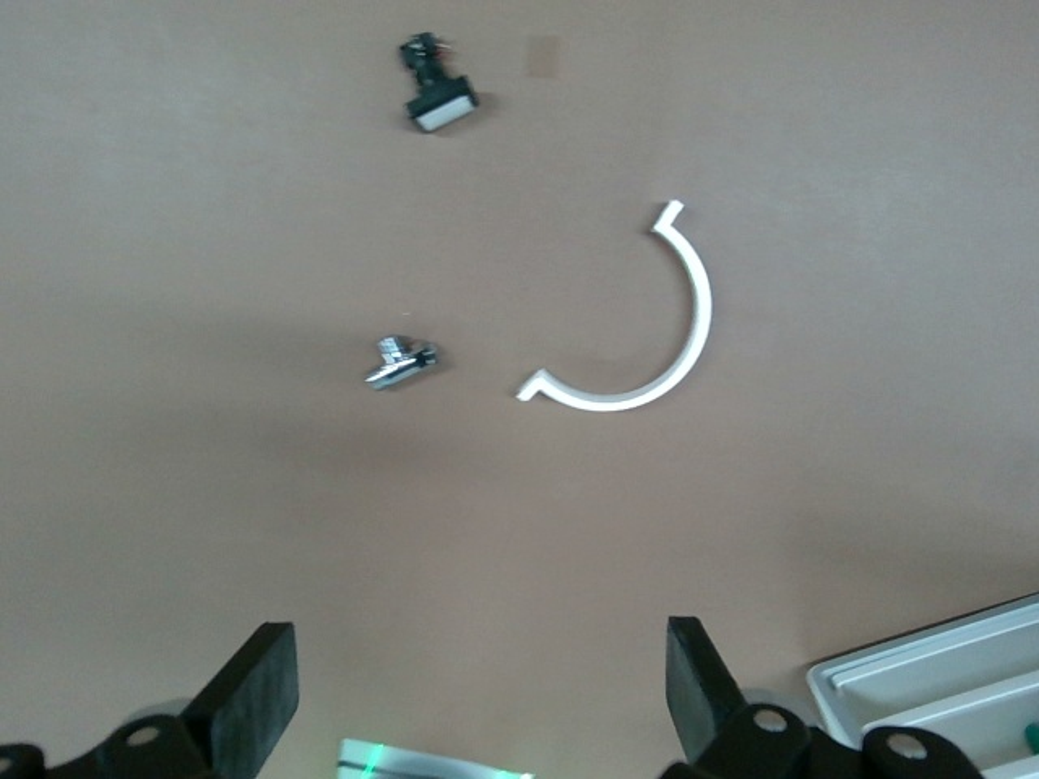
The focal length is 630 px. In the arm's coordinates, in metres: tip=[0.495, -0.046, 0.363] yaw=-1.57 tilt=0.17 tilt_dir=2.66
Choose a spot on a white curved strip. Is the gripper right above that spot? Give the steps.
White curved strip: at (543, 382)
Where the gripper would land: (546, 368)
Error right in the picture ≈ -0.002 m
Error up in the picture ≈ -0.008 m
Picture right, in the arm's axes = (cos(yaw), sin(yaw)) = (cos(-1.57), sin(-1.57)) = (0.001, -1.000)
Picture up, in the arm's axes = (-sin(yaw), cos(yaw)) = (1.000, 0.001)
Move = error right × picture right + error up × picture up = -0.002 × (0.001, -1.000) + (-0.008) × (1.000, 0.001) = (-0.008, 0.002) m
Goal = tip + move = (0.495, -0.046) + (-0.008, 0.002) = (0.487, -0.044) m
Distance to move = √((-0.008)² + 0.002²) = 0.008 m
Lined up (within 0.02 m)? 0.008 < 0.02, so yes
